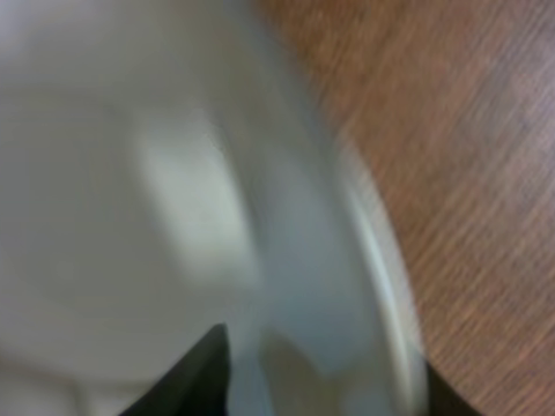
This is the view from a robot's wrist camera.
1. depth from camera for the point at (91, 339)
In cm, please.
The camera is 12.1 cm from the point at (91, 339).
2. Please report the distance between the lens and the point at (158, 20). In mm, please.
It's 89 mm away.
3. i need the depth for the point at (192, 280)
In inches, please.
The camera is 4.2 in from the point at (192, 280).
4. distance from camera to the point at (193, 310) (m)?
Looks like 0.110 m.
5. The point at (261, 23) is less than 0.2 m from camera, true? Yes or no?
Yes
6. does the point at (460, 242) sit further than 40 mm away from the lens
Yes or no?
Yes
